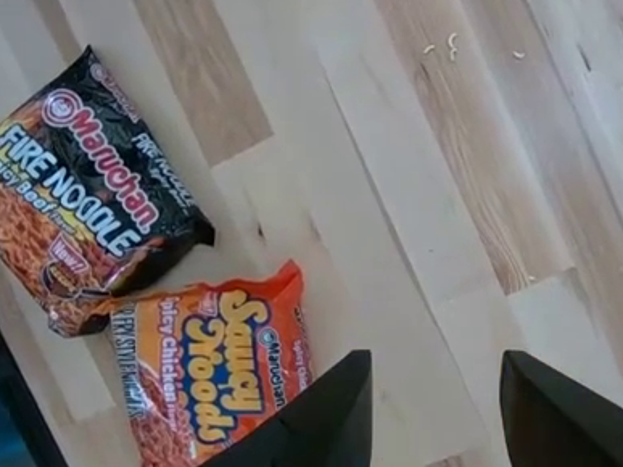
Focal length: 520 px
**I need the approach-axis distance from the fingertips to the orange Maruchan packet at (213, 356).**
Roughly 0.168 m.

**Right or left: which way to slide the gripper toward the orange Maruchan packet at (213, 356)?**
The answer is left.

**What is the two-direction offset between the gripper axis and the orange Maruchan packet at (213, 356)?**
The gripper should go 0.112 m left and 0.085 m down.

